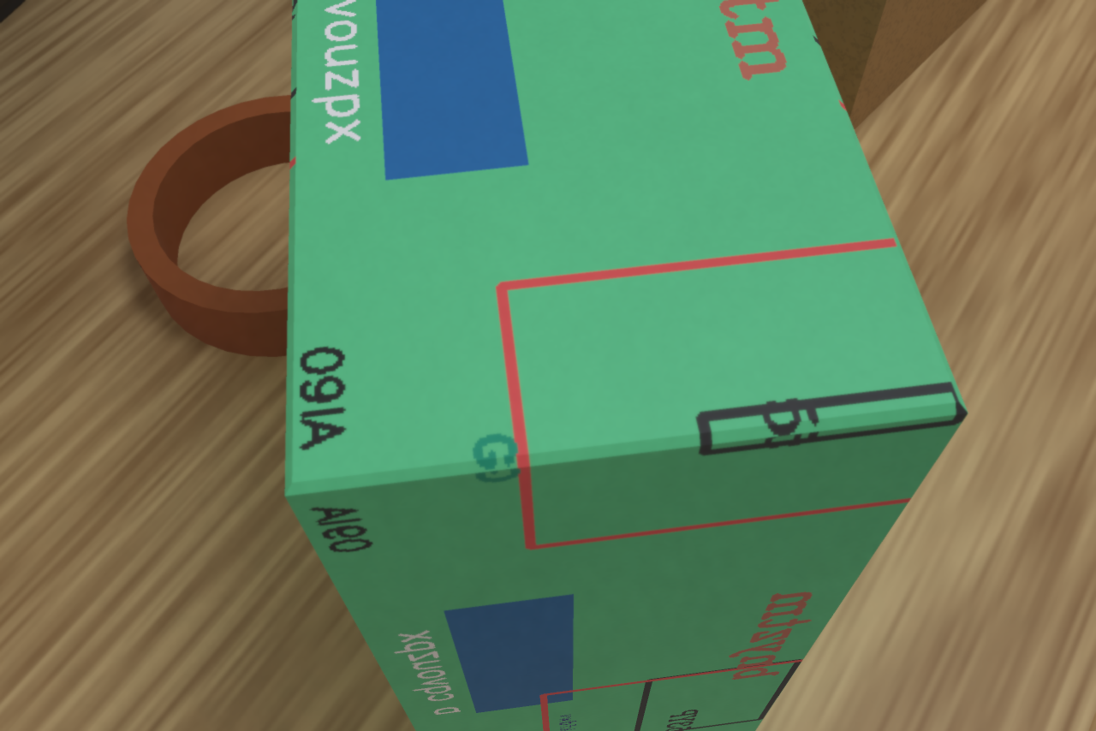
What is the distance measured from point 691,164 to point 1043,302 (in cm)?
26.4

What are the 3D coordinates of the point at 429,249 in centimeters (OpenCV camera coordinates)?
(-1.2, -1.1, 9.9)

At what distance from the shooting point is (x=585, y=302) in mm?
96

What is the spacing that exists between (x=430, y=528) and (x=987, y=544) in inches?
9.13

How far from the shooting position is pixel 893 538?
0.929 ft

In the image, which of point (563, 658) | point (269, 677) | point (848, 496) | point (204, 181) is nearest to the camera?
point (848, 496)

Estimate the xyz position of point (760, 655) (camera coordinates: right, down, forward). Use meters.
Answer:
(0.031, 0.042, 0.148)

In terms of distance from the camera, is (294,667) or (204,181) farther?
(204,181)

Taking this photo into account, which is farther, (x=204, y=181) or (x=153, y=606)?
(x=204, y=181)

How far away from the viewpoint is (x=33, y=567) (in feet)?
0.93

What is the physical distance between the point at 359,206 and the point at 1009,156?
0.32m

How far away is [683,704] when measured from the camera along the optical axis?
0.17 metres

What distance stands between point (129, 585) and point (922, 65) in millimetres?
330

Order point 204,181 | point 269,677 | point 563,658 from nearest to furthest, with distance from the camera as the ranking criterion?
point 563,658
point 269,677
point 204,181

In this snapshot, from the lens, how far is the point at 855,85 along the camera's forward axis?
0.34m

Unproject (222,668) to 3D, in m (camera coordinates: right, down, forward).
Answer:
(-0.086, 0.080, 0.267)

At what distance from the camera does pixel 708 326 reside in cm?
9.4

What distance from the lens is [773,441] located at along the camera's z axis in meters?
0.09

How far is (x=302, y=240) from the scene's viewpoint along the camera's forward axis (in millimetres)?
100

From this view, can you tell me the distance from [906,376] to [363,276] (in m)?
0.05

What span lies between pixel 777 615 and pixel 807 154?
6.1 cm

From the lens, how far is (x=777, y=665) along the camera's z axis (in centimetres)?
15.4
